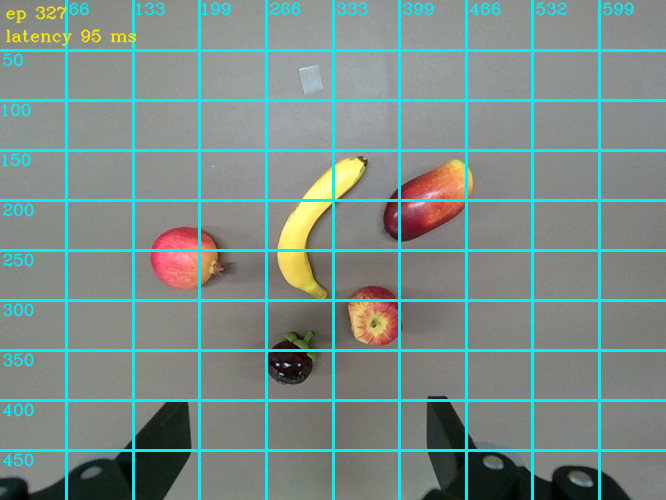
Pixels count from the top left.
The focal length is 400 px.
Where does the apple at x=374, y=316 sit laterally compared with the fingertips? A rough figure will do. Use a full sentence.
The lateral move that lines the hand up with the apple at x=374, y=316 is 57mm right.
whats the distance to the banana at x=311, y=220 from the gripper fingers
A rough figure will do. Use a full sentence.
From the end effector fingertips to the banana at x=311, y=220 it is 344mm.
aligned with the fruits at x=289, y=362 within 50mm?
no
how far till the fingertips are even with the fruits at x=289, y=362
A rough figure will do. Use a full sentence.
Measured along the approach axis, the fingertips are short of the fruits at x=289, y=362 by 344mm.
